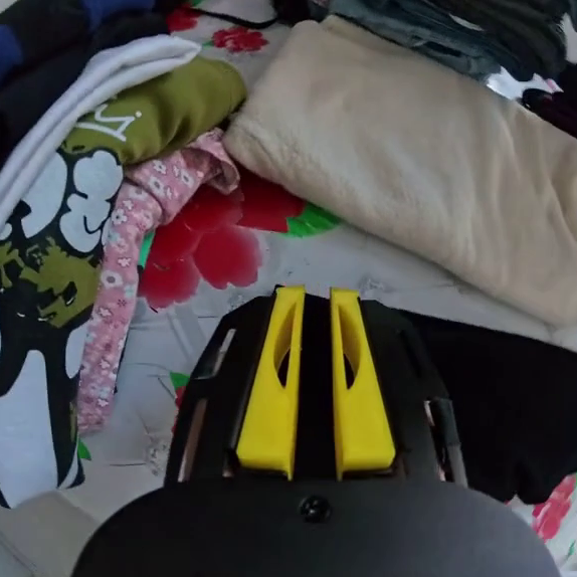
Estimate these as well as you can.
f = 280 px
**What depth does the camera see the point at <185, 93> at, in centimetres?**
14.3 cm.

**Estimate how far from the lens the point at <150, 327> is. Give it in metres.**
0.204 m.

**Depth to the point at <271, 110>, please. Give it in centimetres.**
20.2 cm.

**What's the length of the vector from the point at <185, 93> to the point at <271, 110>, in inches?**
3.2 in.

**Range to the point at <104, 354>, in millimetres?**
163 mm.

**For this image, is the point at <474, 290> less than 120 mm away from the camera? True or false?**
False.

